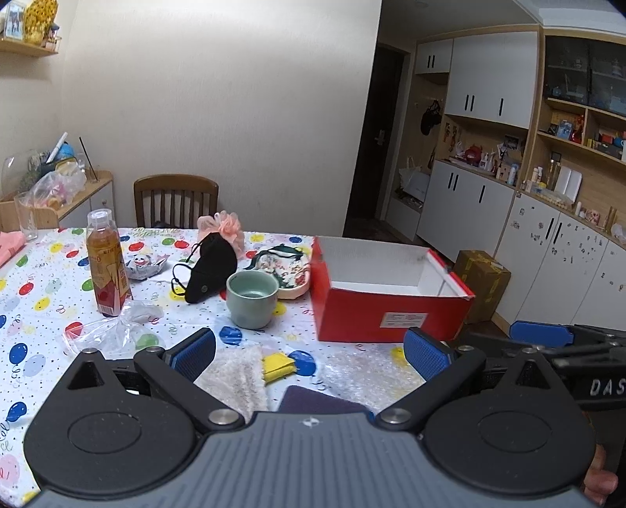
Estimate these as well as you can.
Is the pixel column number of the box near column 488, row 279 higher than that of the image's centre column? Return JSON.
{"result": "yes"}
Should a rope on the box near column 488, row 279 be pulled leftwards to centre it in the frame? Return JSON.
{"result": "yes"}
